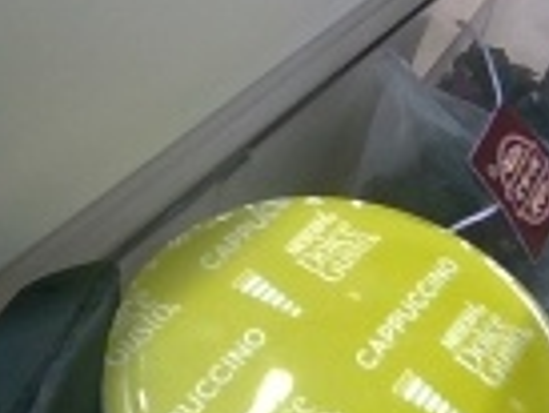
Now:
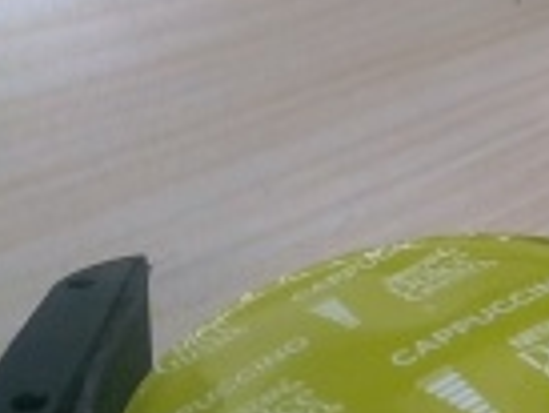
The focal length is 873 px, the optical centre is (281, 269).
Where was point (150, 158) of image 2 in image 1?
out of view
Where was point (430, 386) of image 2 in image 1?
moved
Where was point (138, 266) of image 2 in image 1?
on the gripper
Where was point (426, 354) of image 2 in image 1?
moved
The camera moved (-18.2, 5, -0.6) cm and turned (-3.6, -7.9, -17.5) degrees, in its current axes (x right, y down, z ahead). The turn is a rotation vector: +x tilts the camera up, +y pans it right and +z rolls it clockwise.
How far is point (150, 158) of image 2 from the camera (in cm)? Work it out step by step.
Same point in image 1: out of view, so can't triangulate
Depth ~ 18.2 cm
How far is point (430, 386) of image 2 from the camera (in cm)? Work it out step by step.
Same point in image 1: it moved, so can't triangulate
Depth ~ 7.8 cm
